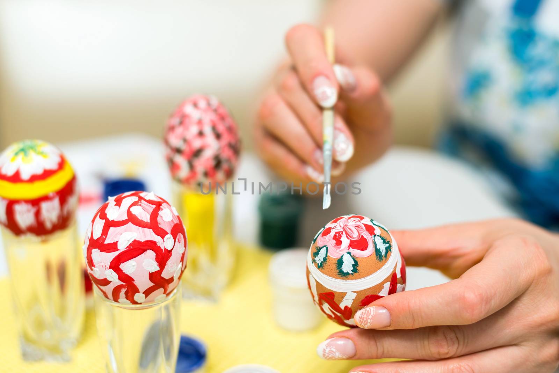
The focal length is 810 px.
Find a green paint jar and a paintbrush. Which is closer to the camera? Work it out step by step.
Green paint jar: pixel (279, 219), depth ≈ 49.0 cm
Paintbrush: pixel (327, 126), depth ≈ 41.7 cm
Compare the depths: 41.7 < 49.0
Answer: paintbrush
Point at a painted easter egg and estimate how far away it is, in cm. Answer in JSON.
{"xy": [136, 248], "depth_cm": 34.2}
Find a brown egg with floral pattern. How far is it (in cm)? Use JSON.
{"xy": [353, 266], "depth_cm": 34.7}
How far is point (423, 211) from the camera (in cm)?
55.0
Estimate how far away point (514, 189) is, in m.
0.600
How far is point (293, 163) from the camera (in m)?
0.471
